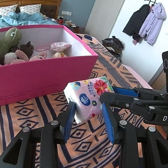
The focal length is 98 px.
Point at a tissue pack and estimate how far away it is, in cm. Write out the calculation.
Location: (89, 98)
Endpoints: (84, 80), (98, 115)
Span in pixels = √((98 − 84)² + (115 − 80)²) = 38 px
True span ≈ 5.1 cm
Depth = focal length × true span ÷ span in pixels = 98 × 5.1 ÷ 38 = 13.2 cm
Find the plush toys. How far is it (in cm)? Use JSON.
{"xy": [11, 50], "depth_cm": 22.0}
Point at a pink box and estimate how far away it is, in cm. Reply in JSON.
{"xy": [33, 77], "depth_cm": 16.4}
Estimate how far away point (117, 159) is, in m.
0.16
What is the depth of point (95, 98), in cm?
13.2
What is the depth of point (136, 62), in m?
1.49
